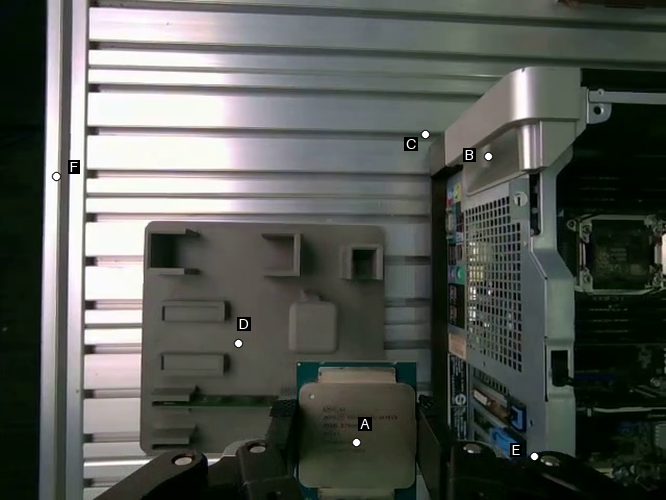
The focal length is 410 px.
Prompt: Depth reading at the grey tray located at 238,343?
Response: around 0.373 m

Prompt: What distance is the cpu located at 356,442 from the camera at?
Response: around 0.148 m

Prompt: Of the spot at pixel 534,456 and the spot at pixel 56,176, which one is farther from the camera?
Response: the spot at pixel 56,176

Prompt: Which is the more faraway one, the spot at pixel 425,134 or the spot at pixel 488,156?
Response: the spot at pixel 425,134

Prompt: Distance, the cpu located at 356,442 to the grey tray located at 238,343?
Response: around 0.243 m

